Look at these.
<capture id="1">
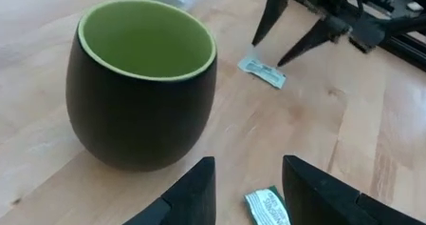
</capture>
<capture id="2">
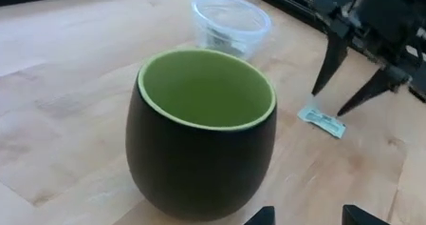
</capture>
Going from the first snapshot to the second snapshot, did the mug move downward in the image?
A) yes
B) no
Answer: A
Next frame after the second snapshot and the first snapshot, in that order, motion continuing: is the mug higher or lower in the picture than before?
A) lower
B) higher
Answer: B
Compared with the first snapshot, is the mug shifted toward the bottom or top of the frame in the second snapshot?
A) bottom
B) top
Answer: A
